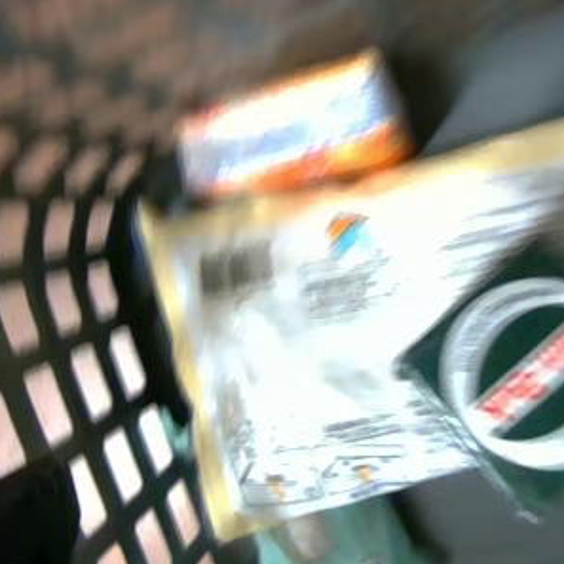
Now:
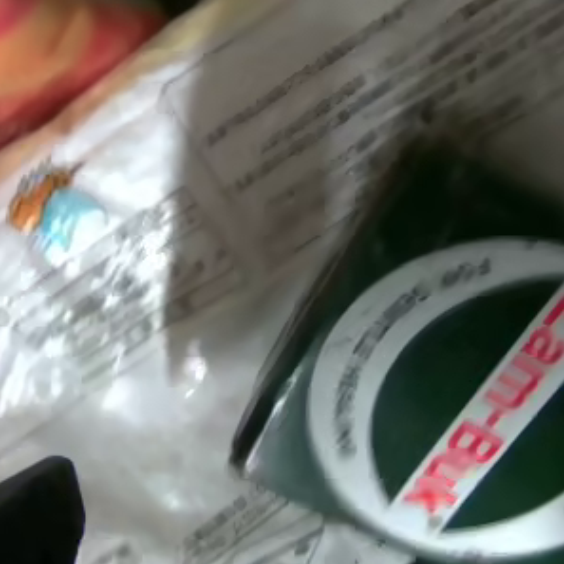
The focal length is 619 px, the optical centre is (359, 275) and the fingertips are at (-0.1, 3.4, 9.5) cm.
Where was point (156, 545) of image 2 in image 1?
[312, 424]
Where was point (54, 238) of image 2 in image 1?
[341, 245]
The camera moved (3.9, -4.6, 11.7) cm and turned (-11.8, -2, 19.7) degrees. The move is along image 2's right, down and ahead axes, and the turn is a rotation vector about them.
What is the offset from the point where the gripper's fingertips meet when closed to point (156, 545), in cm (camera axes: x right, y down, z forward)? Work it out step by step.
Match in image 1: (312, 424)
Lens distortion: small
With the camera's turn undone = (312, 424) rotated by (11.8, 2, -19.7) degrees = (364, 299)
Parallax in y = 299 - 545 = -246 px
Pixels from centre = 299 - 275 = 24 px
Depth = (focal length * move down - pixels from centre * move ahead) / parallax = (619 * (-4.6) - 24 * 11.7) / (-246) = (-2847.4 - 280.8) / (-246) = -3128.2 / (-246) = 12.7 cm
Right of the camera = (x - centre x) * depth / focal length = (156 - 359) * 12.7 / 619 = -4.2 cm
Down from the camera = (y - centre y) * depth / focal length = (545 - 275) * 12.7 / 619 = 5.5 cm
Offset = (right, down, depth) - fingertips = (-4.2, 5.5, 12.7) - (-0.1, 3.4, 9.5) = (-4.1, 2.1, 3.2) cm
Would closing now pinch that exact spot? no
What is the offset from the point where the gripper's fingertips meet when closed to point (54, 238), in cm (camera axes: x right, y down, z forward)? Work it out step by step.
Match in image 1: (341, 245)
Lens distortion: small
With the camera's turn undone = (341, 245) rotated by (11.8, 2, -19.7) degrees = (330, 121)
Parallax in x = 330 - 54 = 276 px
Pixels from centre = 330 - 359 = -29 px
Depth = (focal length * move right - pixels from centre * move ahead) / parallax = (619 * 3.9 - (-29) * 11.7) / 276 = (2414.1 - (-339.3)) / 276 = 2753.4 / 276 = 10.0 cm
Right of the camera = (x - centre x) * depth / focal length = (54 - 359) * 10.0 / 619 = -4.9 cm
Down from the camera = (y - centre y) * depth / focal length = (238 - 275) * 10.0 / 619 = -0.6 cm
Offset = (right, down, depth) - fingertips = (-4.9, -0.6, 10.0) - (-0.1, 3.4, 9.5) = (-4.8, -4.0, 0.5) cm
Would closing now pinch that exact spot? no
